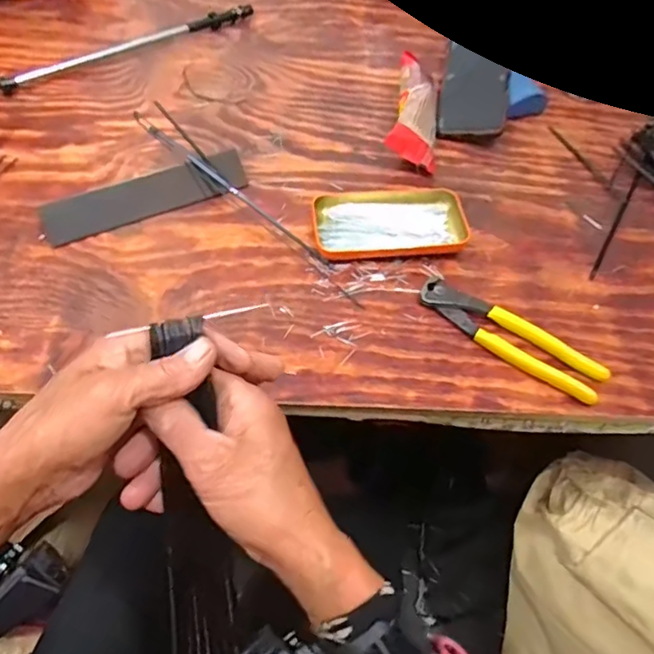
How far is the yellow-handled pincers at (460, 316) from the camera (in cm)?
47.7
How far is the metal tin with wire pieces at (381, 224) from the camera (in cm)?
54.2
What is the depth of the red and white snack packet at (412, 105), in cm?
61.9
